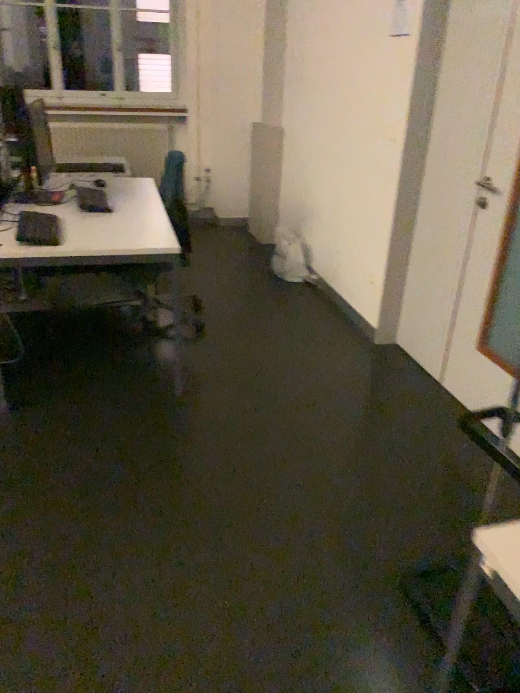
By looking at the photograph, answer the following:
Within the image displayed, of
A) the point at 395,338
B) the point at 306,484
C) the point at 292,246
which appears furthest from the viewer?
the point at 292,246

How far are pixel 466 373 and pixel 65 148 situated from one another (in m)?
3.42

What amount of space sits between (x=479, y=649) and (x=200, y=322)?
2559 mm

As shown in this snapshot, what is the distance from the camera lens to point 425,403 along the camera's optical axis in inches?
108

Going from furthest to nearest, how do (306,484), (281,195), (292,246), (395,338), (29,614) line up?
(281,195), (292,246), (395,338), (306,484), (29,614)

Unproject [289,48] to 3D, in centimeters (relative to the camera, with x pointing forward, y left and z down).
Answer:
(433, -23, -218)

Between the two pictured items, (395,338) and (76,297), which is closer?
(395,338)

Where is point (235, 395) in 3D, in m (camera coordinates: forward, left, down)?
(2.72, 0.11, 0.27)

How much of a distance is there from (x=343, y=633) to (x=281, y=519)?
0.46 meters

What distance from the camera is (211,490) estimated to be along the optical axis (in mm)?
2113

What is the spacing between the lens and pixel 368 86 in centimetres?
316

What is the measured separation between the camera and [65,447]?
231 centimetres

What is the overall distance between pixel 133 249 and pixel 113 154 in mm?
2584

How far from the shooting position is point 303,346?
324 cm

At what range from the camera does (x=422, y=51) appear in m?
2.66

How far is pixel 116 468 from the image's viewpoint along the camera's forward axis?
7.22 ft

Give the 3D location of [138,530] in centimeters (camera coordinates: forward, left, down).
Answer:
(191, 40, 64)

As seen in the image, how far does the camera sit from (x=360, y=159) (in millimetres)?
3324

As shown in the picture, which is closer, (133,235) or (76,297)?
(133,235)

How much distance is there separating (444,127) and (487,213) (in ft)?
1.71

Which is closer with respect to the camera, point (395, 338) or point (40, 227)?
point (40, 227)

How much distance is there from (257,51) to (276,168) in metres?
1.07

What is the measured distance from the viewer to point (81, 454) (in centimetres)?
227
